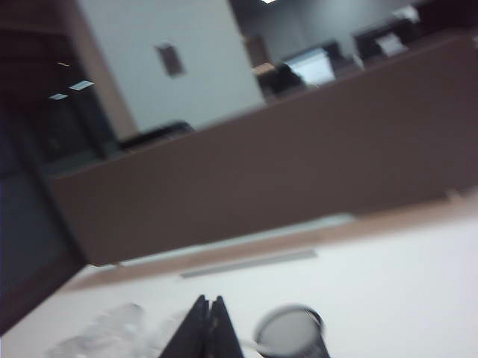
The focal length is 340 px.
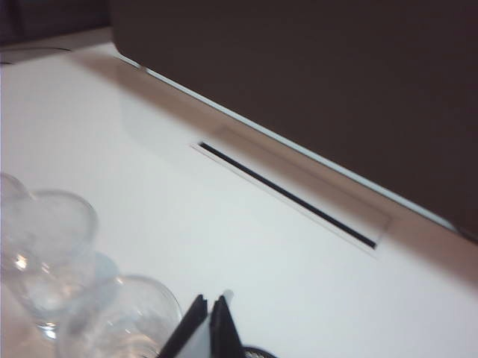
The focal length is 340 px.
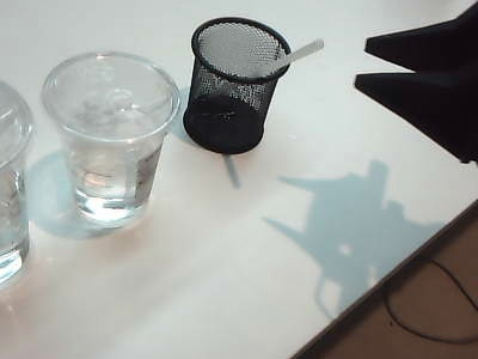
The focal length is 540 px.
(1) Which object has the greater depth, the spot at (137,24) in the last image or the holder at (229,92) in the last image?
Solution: the spot at (137,24) in the last image
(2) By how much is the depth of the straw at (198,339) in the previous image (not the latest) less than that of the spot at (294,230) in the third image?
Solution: 40.8 centimeters
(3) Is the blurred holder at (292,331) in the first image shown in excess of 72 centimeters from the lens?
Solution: no
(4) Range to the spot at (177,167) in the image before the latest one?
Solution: around 61.1 centimeters
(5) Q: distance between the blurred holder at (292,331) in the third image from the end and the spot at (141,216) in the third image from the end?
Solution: around 67.8 centimeters
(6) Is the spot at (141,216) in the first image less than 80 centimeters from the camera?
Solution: no
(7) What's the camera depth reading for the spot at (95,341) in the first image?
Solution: around 47.0 centimeters
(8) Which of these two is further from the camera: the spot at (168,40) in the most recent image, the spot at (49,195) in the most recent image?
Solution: the spot at (168,40) in the most recent image
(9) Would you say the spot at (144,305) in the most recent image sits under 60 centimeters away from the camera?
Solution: yes
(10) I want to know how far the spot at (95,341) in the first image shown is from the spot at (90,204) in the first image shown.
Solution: around 65.8 centimeters
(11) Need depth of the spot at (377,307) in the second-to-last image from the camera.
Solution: around 45.2 centimeters
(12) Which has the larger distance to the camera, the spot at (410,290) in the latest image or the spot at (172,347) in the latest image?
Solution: the spot at (410,290) in the latest image
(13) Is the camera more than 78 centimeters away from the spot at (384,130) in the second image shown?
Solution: no
